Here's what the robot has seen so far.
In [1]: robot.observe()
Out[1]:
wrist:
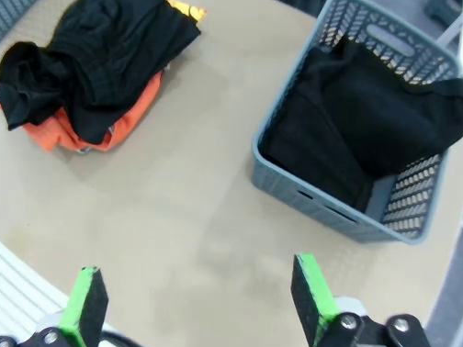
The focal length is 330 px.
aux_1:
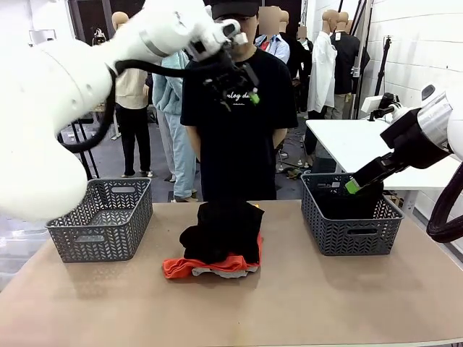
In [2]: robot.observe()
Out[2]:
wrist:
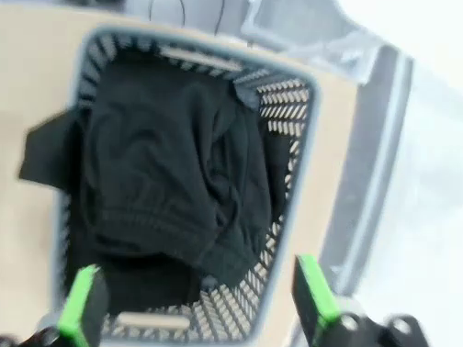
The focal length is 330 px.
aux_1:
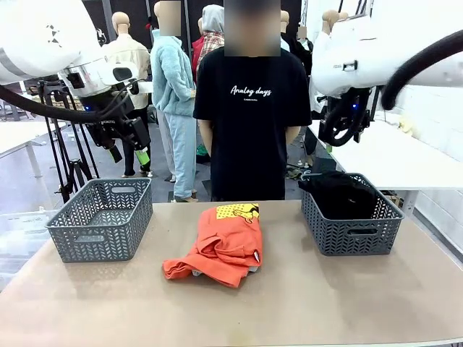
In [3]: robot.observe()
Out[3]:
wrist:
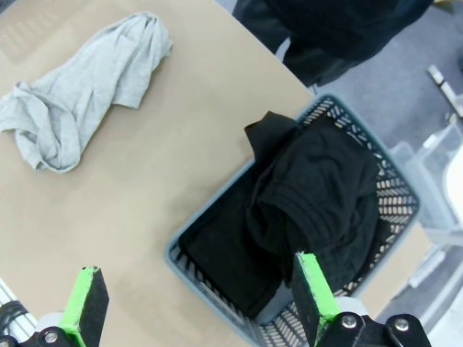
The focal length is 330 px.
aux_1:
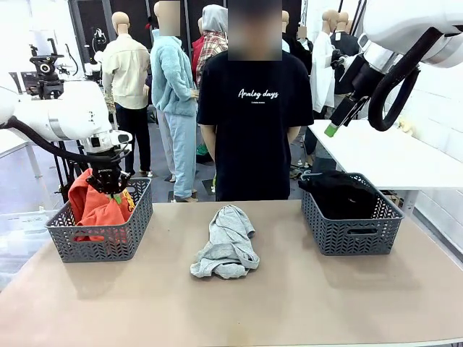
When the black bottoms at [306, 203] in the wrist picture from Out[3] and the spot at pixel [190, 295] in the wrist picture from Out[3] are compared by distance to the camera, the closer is the black bottoms at [306, 203] in the wrist picture from Out[3].
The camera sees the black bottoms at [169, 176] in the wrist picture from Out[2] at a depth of 9.4 inches.
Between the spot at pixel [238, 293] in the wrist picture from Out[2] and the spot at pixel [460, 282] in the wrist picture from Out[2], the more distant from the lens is the spot at pixel [460, 282] in the wrist picture from Out[2].
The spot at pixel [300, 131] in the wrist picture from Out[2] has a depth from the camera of 12.9 inches.
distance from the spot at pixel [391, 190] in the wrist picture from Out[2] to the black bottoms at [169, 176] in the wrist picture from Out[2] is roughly 63.6 inches
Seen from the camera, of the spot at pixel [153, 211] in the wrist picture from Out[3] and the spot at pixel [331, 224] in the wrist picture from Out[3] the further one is the spot at pixel [153, 211] in the wrist picture from Out[3].
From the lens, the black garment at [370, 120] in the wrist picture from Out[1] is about 14.4 inches away.
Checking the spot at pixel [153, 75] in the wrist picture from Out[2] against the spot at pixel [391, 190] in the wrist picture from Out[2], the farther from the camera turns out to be the spot at pixel [391, 190] in the wrist picture from Out[2].
